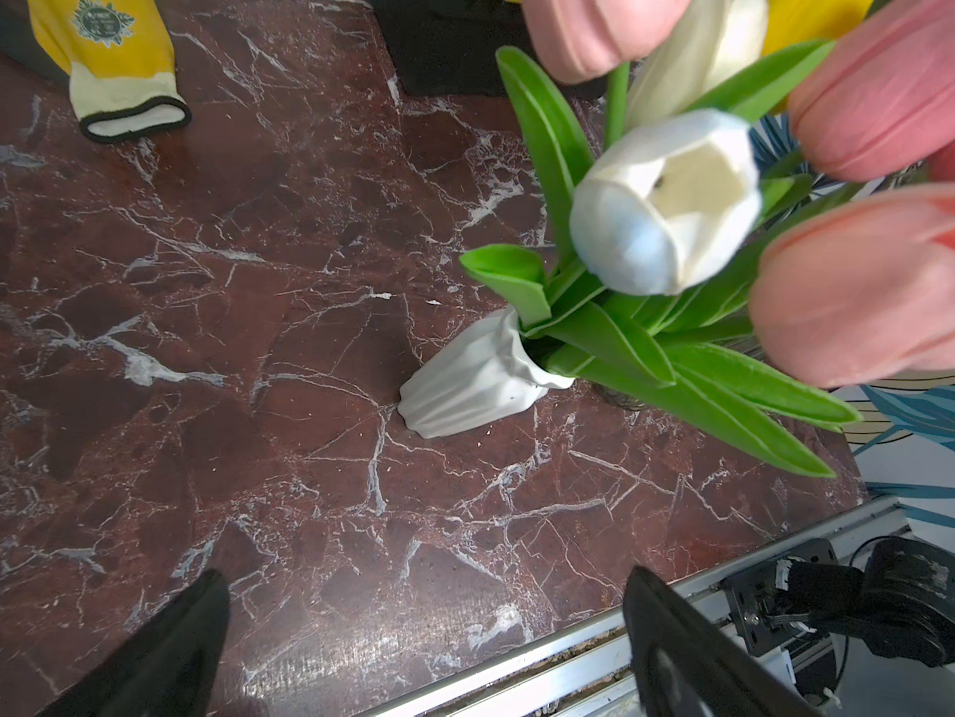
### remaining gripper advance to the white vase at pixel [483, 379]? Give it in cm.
13.7

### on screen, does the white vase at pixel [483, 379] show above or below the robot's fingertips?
above

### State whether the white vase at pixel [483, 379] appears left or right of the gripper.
right

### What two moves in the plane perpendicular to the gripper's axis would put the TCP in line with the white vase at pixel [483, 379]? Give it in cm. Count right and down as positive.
[3.3, 2.6]

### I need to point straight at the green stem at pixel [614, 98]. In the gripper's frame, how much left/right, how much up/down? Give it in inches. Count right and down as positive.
[2.0, -3.8]

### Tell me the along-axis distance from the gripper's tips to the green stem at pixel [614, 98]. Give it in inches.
2.5

